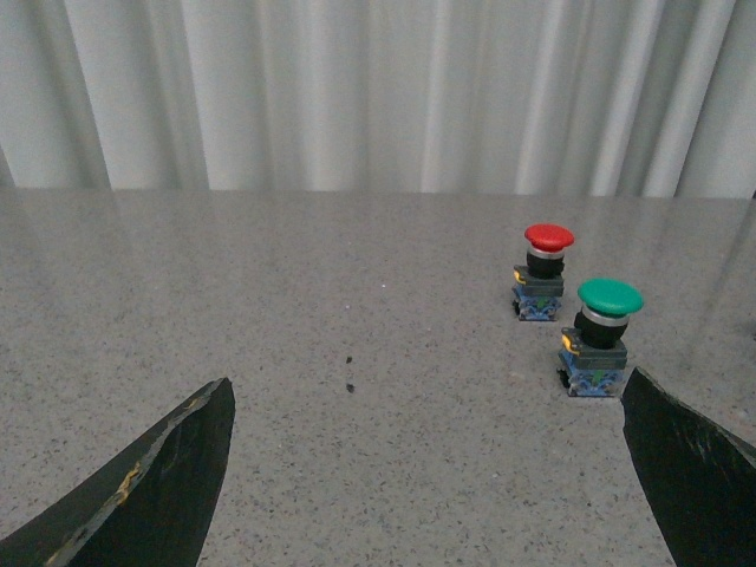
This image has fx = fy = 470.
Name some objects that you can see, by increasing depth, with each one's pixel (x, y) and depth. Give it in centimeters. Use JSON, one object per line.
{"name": "green push button", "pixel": [610, 298], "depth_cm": 29.2}
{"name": "red push button", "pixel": [545, 238], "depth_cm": 37.2}

